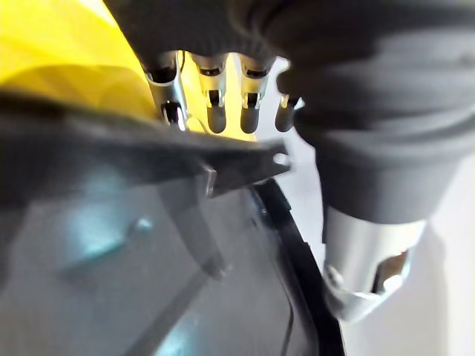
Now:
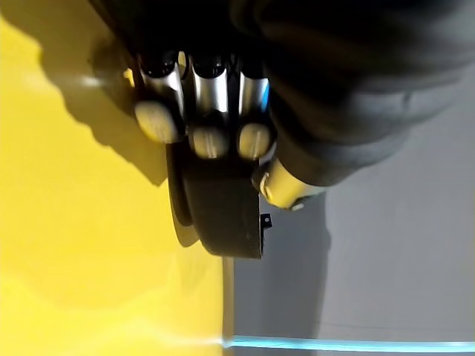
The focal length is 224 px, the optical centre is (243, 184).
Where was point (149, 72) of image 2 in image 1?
moved
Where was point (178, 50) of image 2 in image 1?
on the gripper
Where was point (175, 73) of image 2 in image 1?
moved
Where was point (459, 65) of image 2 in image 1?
moved
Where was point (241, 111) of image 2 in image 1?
moved
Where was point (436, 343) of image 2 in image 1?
out of view
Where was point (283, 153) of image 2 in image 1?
on the gripper
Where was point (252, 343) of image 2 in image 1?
out of view
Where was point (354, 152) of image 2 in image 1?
moved
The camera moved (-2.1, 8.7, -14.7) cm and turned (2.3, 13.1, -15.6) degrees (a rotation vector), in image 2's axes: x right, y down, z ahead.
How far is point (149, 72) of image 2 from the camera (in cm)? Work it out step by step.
In image 1: it moved, so can't triangulate
Depth by eye: about 8.8 cm
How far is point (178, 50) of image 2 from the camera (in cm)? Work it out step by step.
In image 1: it moves with the camera, so can't triangulate
Depth by eye: about 8.8 cm
